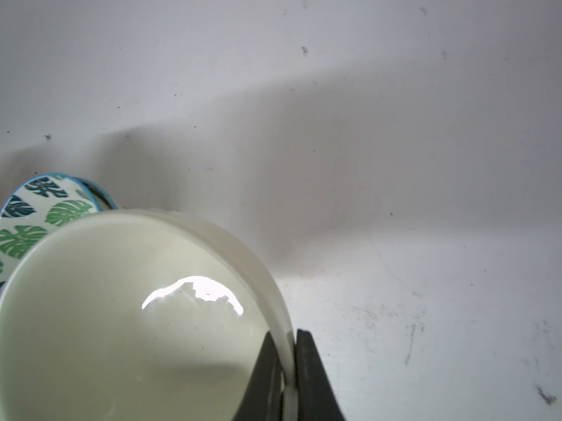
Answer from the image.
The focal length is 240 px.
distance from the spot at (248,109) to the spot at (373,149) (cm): 11.0
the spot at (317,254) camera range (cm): 18.6
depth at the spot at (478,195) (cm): 16.0
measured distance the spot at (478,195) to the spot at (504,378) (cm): 11.2
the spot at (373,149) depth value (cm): 17.9
